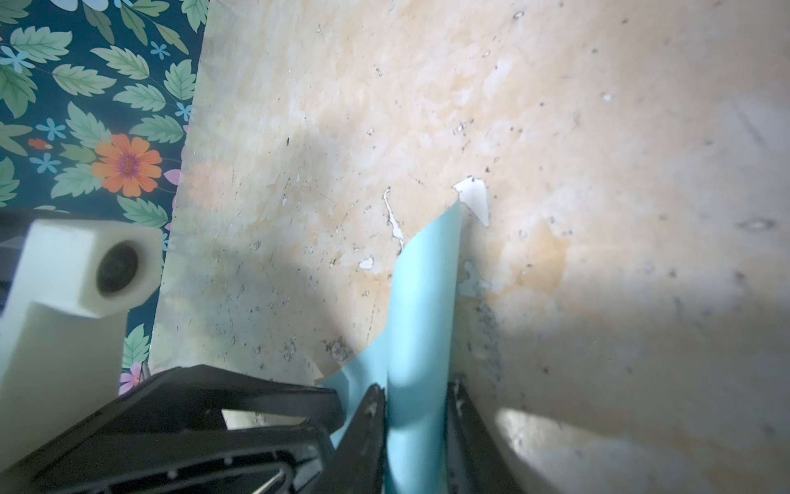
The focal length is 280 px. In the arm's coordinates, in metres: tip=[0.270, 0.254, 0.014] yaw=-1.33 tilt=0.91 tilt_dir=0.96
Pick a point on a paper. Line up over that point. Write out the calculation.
Paper: at (415, 448)
Where the gripper would land: (424, 392)
Gap right in the picture ≈ 0.014 m, ignoring height (the point only appears left of the landing spot because of the viewpoint)
Gap up in the picture ≈ -0.006 m
Picture right, in the arm's axes = (cos(yaw), sin(yaw)) = (cos(-1.33), sin(-1.33)) = (0.238, -0.971)
Picture up, in the arm's axes = (-sin(yaw), cos(yaw)) = (0.971, 0.238)
Move = gap right × picture right + gap up × picture up = 0.014 × (0.238, -0.971) + (-0.006) × (0.971, 0.238) = (-0.002, -0.015) m
New position = tip + move = (0.270, 0.254) + (-0.002, -0.015) = (0.268, 0.239) m
Length of the move = √((-0.002)² + (-0.015)²) = 0.015 m
Lined up before the move (within 0.02 m)? 0.015 < 0.02, so yes
